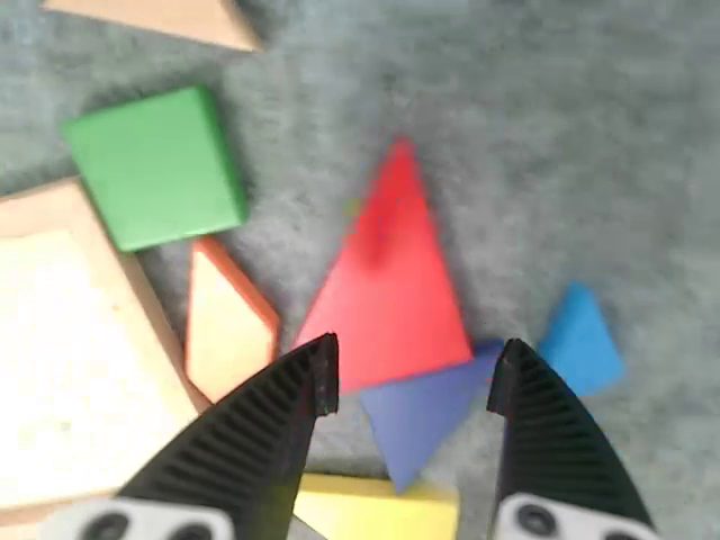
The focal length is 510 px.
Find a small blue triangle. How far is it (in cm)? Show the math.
Pixel: (581, 339)
Endpoints: (557, 305), (599, 391)
Apparent size = sqrt((599 - 557)^2 + (391 - 305)^2) = 96 px
True size ≈ 2.9 cm
Distance = focal length * true size / apparent size = 510 * 2.9 / 96 = 15.4 cm
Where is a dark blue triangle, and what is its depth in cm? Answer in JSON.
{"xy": [422, 410], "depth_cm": 16.8}
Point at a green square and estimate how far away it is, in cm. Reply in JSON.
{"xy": [155, 167], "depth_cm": 13.0}
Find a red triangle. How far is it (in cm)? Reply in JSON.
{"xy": [387, 281], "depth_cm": 14.8}
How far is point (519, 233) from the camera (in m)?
0.140
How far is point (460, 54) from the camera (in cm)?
12.0
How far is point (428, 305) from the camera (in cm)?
15.0
